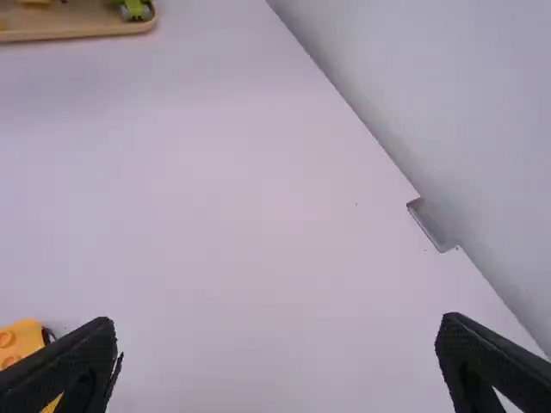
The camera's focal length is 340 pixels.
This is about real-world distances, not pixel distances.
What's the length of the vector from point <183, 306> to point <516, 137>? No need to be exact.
About 33 cm, straight-line.

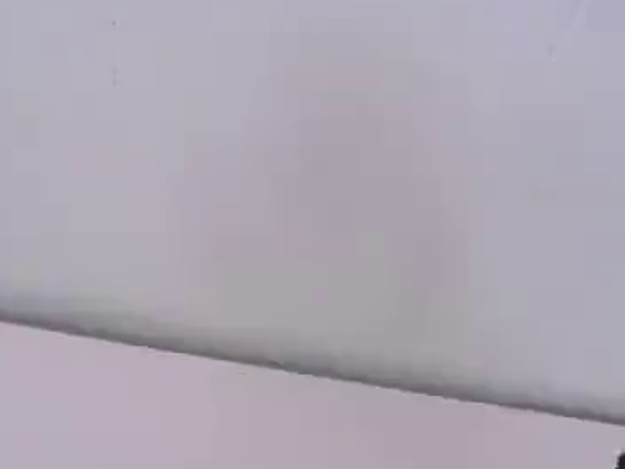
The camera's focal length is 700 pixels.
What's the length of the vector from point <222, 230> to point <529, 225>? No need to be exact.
About 19 cm, straight-line.

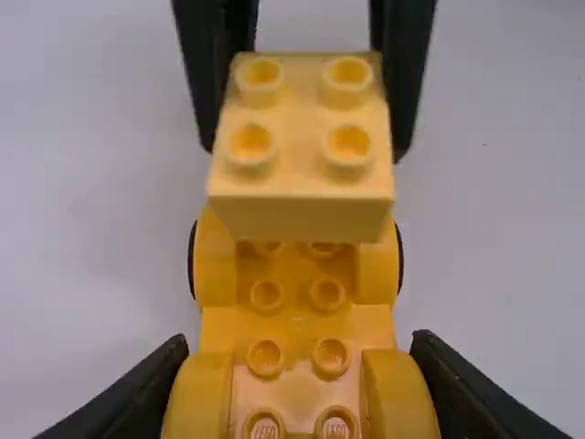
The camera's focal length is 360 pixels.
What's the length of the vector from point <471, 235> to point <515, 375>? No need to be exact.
About 5 cm, straight-line.

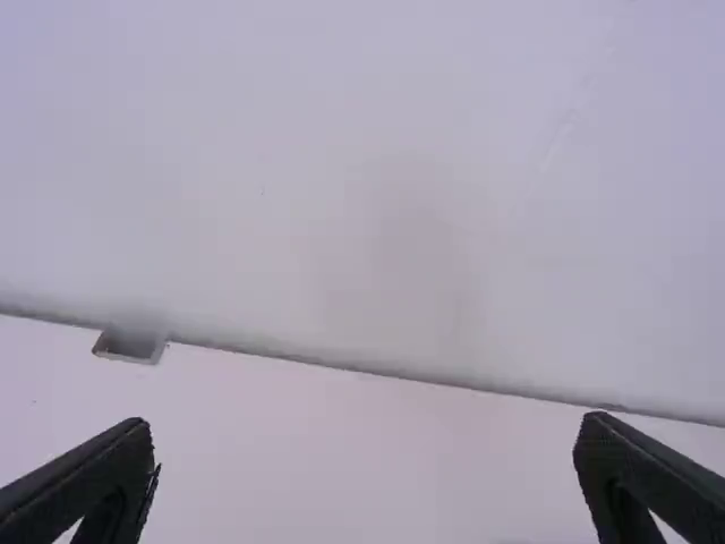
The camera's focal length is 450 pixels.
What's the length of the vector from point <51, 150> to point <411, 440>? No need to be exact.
About 41 cm, straight-line.

